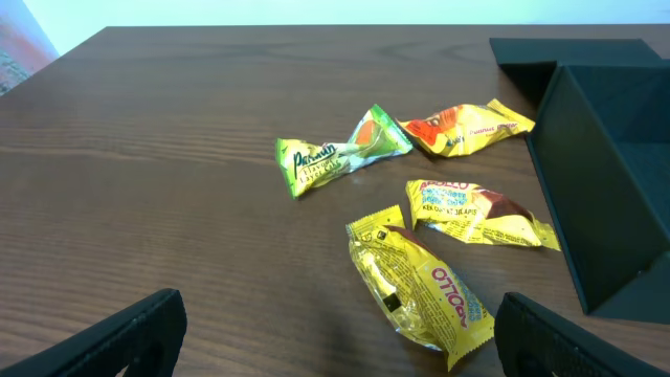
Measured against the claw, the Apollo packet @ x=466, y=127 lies right.
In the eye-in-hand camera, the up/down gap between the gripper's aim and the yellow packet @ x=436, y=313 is 0.081 meters down.
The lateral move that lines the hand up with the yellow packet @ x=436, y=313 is 0.059 meters to the right.
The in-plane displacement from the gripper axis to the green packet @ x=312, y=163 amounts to 0.021 meters to the left and 0.037 meters down.
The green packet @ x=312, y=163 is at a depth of 0.293 meters.
